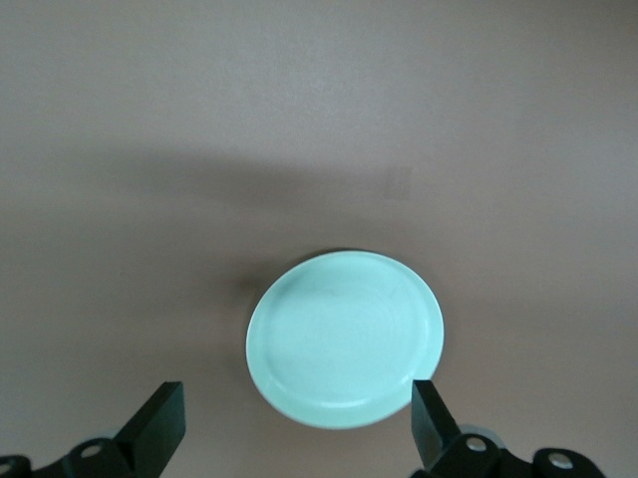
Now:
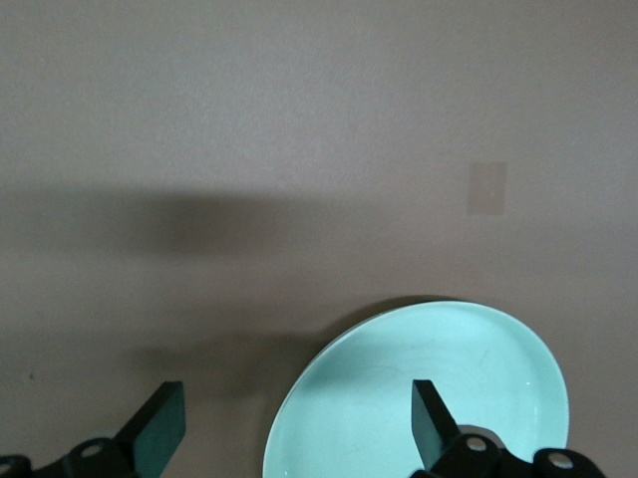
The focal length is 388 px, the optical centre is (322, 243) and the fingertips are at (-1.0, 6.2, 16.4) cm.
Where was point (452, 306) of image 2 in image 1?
[371, 255]
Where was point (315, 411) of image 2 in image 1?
[280, 313]
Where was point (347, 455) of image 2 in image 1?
[301, 344]
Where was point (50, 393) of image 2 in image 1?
[130, 284]
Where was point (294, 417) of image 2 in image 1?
[266, 314]
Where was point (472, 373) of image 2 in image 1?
[384, 302]
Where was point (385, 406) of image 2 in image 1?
[326, 315]
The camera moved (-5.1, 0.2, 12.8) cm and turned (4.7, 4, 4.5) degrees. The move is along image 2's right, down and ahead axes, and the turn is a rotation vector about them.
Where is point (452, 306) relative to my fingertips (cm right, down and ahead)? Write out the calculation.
In image 1: (371, 255)
Lens distortion: small
With the camera's turn undone = (371, 255) rotated by (-4.7, -4, -4.5) degrees = (346, 284)
Shift in x = 346 - 452 = -106 px
Pixels from centre = 346 - 322 = 24 px
Depth = (focal length * move right - pixels from centre * move ahead) / shift = (388 * (-5.1) - 24 * 12.8) / (-106) = (-1978.8 - 307.2) / (-106) = -2286 / (-106) = 21.6 cm
Right of the camera = (x - centre x) * depth / focal length = (452 - 322) * 21.6 / 388 = 7.2 cm
Down from the camera = (y - centre y) * depth / focal length = (306 - 243) * 21.6 / 388 = 3.5 cm
From the fingertips = (right, down, depth) - fingertips = (7.2, 3.5, 21.6) - (-1.0, 6.2, 16.4) = (8.2, -2.7, 5.2) cm
Between the fingers? no
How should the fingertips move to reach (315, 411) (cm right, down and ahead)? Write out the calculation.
In image 1: (280, 313)
Lens distortion: small
With the camera's turn undone = (280, 313) rotated by (-4.7, -4, -4.5) degrees = (258, 352)
Shift in y = 352 - 411 = -59 px
Pixels from centre = 352 - 243 = 109 px
Depth = (focal length * move down - pixels from centre * move ahead) / shift = (388 * 0.2 - 109 * 12.8) / (-59) = (77.6 - 1395.2) / (-59) = -1317.6 / (-59) = 22.3 cm
Right of the camera = (x - centre x) * depth / focal length = (315 - 322) * 22.3 / 388 = -0.4 cm
Down from the camera = (y - centre y) * depth / focal length = (411 - 243) * 22.3 / 388 = 9.7 cm
From the fingertips = (right, down, depth) - fingertips = (-0.4, 9.7, 22.3) - (-1.0, 6.2, 16.4) = (0.6, 3.5, 5.9) cm
Between the fingers? no
